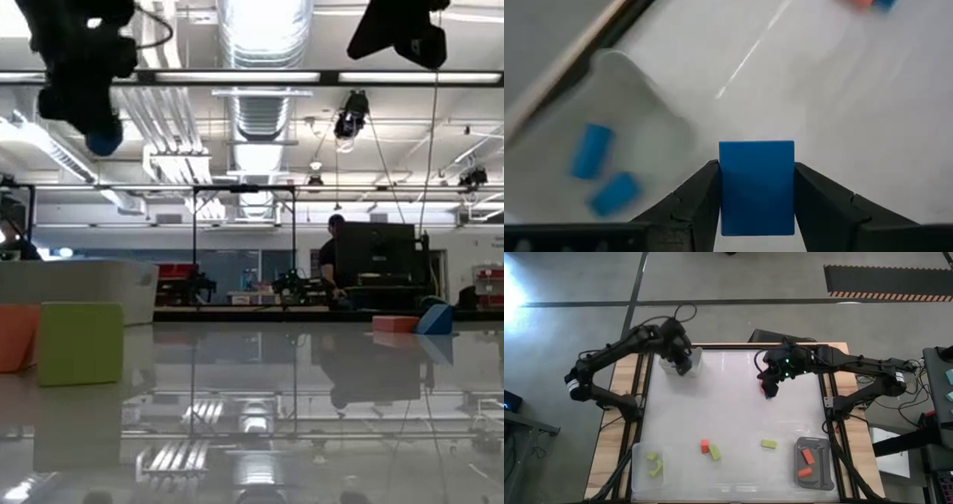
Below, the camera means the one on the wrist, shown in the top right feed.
Is point 944,122 farther from the camera than the blue block at 756,187, or is it the other way around?

Point 944,122.

Is point 948,70 farther from the camera than point 620,192, or is it the other way around?

Point 948,70.

Is point 542,160 farther from the camera than point 743,155, or is it the other way around?

Point 542,160.

Estimate the camera's range to point 728,73.

341 mm.

Point 589,114 is how far from the camera?

309 mm.

Next, the distance between point 620,192 and the blue block at 756,187.

239 mm.

What distance separates point 948,70 from point 589,114?

524 mm.

